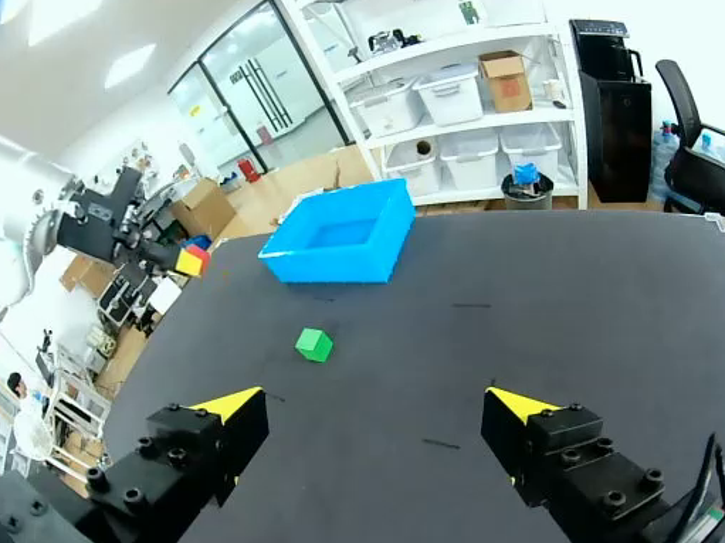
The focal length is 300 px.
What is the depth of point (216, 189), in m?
2.933
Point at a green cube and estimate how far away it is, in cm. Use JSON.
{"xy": [314, 345], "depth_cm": 34.8}
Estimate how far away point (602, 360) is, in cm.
22.8
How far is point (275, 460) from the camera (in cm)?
28.6
